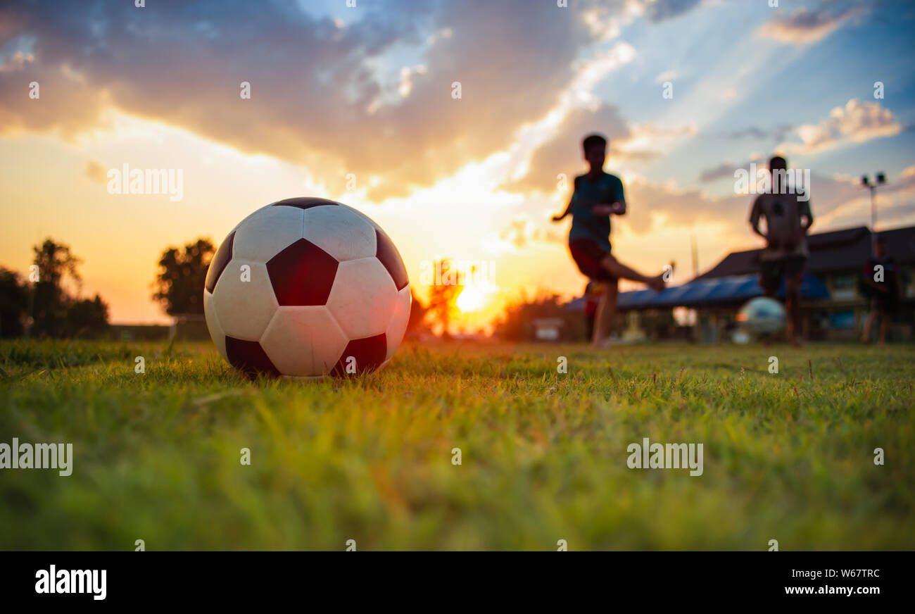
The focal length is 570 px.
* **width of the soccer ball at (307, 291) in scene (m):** 0.22
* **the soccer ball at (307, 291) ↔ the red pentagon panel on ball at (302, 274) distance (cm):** 2
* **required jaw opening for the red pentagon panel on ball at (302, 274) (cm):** 7
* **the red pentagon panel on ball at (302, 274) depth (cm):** 61
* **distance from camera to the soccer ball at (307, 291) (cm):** 61
